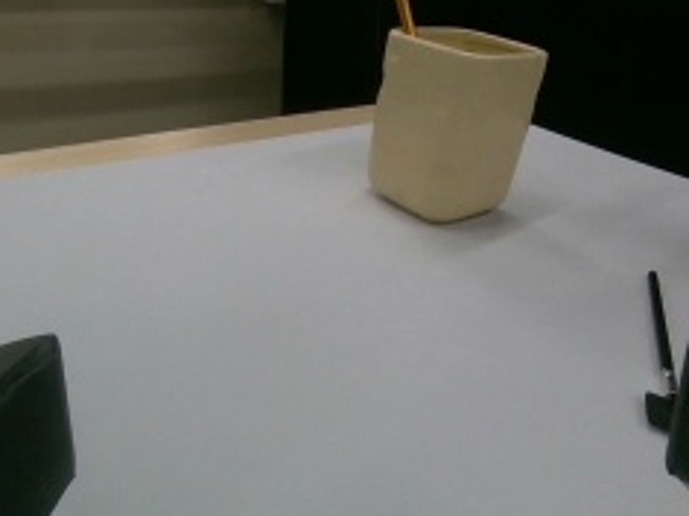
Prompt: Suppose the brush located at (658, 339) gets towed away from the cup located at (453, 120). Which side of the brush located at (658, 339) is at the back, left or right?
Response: left

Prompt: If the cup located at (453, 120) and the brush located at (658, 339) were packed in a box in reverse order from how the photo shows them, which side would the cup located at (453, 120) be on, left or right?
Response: right

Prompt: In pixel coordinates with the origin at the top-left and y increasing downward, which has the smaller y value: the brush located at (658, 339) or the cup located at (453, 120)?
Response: the cup

